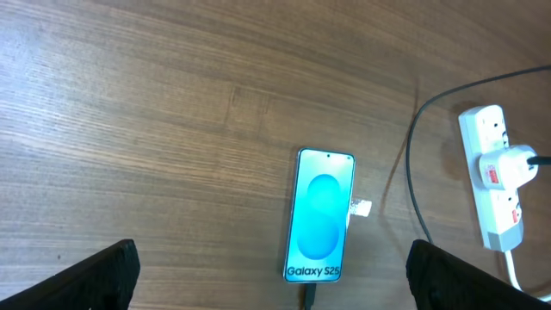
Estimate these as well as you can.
Suppose a calibration error shifted a marker from the phone to the socket. In which direction is the shift, left or right? right
If I want a cropped picture showing the socket without the phone, should I cut from the left or right side? left
